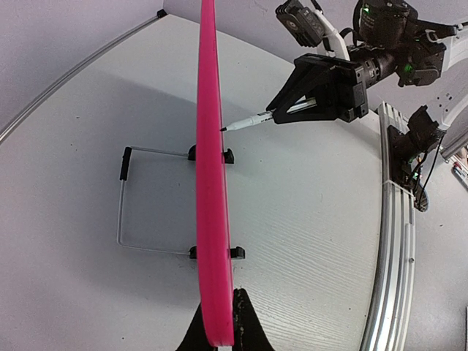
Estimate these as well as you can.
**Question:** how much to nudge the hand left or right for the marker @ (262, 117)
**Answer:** Right by 1.4 inches

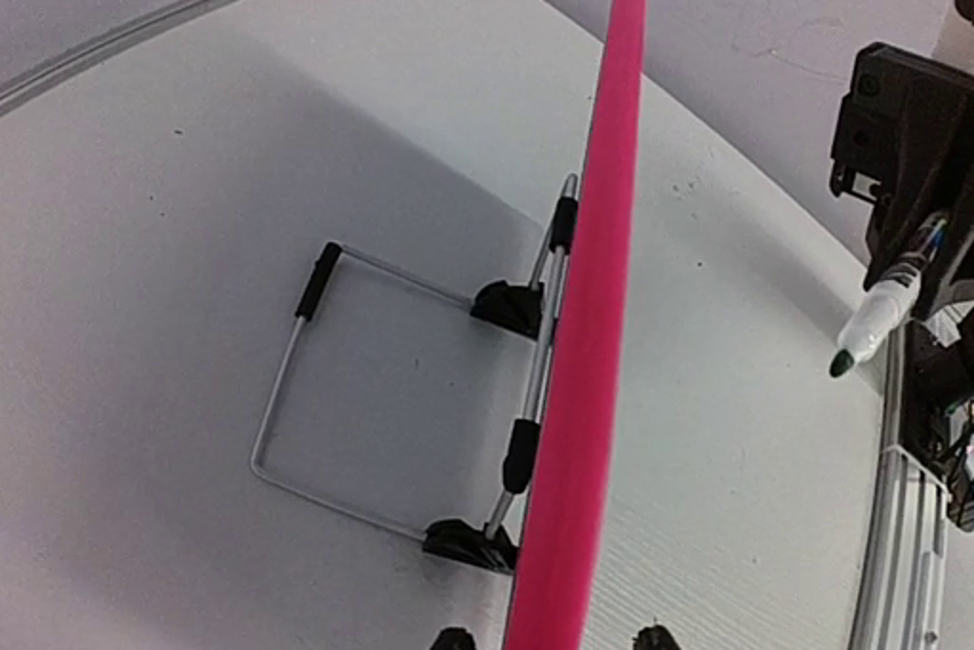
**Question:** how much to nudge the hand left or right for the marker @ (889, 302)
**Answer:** Right by 3.0 inches

